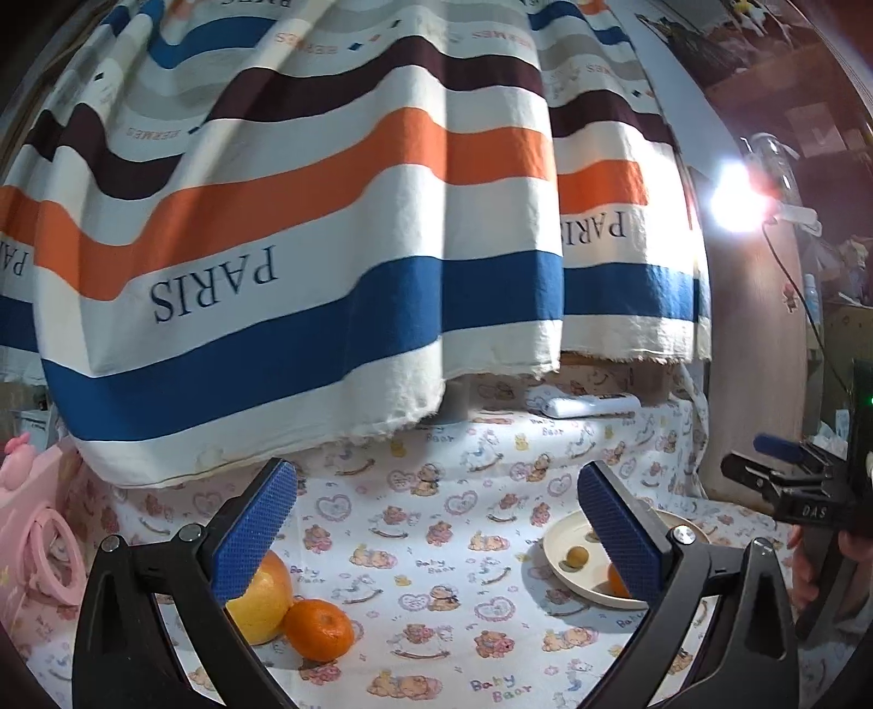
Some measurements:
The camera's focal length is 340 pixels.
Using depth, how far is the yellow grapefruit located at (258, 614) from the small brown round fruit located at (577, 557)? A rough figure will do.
about 290 millimetres
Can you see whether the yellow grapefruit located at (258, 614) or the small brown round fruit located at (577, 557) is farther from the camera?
the small brown round fruit
